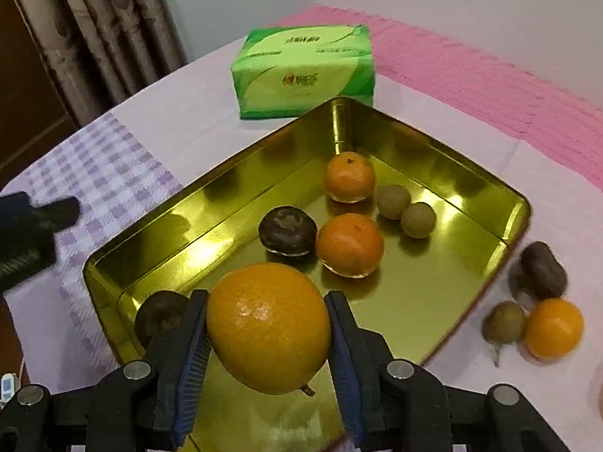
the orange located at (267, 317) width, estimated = 3.5 cm
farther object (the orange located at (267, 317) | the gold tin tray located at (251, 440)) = The gold tin tray
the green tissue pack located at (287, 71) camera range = 31.3 cm
